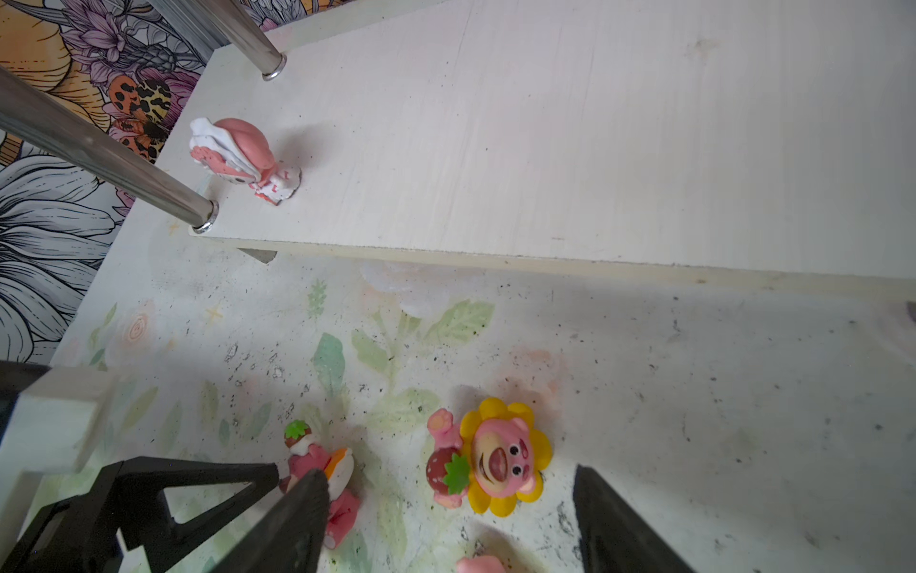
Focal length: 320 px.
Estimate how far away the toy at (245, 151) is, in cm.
19.7
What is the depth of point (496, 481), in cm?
16.2
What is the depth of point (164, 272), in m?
0.41
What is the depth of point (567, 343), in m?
0.20
